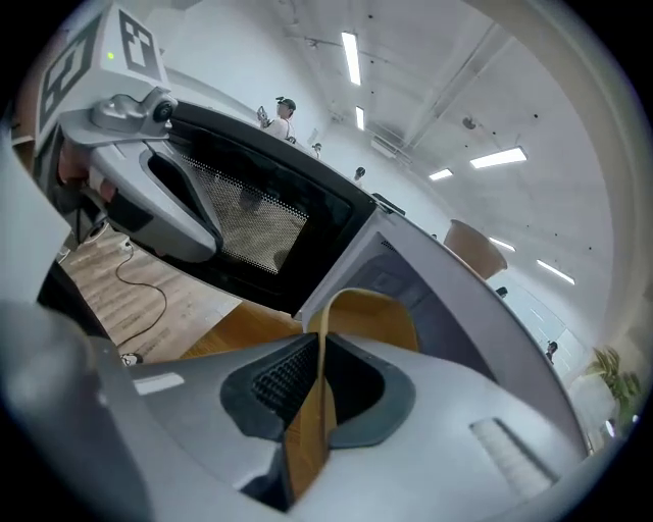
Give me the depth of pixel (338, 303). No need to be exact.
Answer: 144 mm
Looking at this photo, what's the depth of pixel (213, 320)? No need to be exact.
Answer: 870 mm
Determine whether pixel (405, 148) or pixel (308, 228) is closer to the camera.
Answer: Pixel (308, 228)
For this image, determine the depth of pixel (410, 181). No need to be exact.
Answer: 4450 mm
